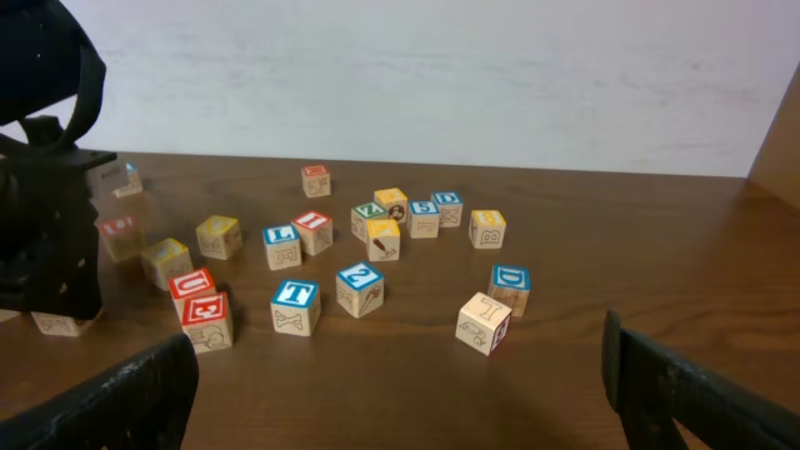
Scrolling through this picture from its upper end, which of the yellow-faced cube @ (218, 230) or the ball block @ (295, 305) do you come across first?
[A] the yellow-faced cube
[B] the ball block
A
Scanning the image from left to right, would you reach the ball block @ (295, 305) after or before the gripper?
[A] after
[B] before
B
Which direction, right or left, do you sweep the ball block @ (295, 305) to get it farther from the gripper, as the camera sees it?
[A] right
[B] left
B
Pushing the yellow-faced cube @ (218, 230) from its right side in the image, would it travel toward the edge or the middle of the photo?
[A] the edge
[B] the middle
A
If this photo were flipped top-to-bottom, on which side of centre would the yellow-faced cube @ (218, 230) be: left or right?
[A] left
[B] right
A
